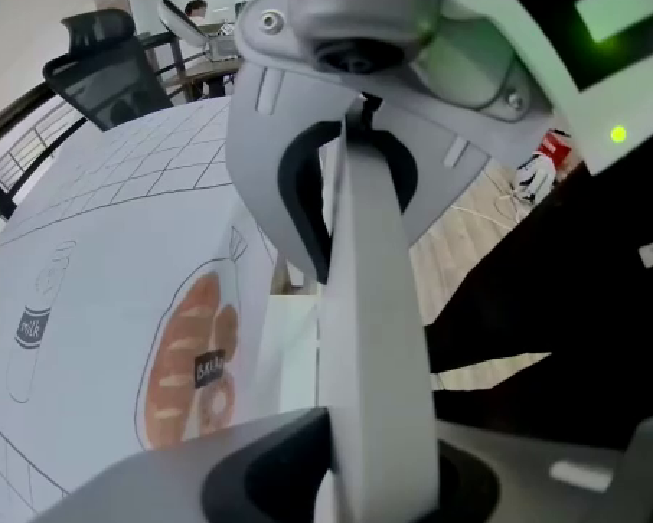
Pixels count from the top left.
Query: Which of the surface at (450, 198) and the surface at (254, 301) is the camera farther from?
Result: The surface at (254, 301) is farther.
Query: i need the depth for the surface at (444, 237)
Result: Depth: 1190 millimetres.
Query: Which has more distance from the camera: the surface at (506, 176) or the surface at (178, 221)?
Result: The surface at (506, 176) is the more distant one.
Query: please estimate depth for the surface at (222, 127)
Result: The camera is 301 millimetres from the surface at (222, 127).
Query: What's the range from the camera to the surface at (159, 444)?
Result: The depth is 82 millimetres.
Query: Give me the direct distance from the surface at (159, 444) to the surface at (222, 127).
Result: Just about 384 millimetres.
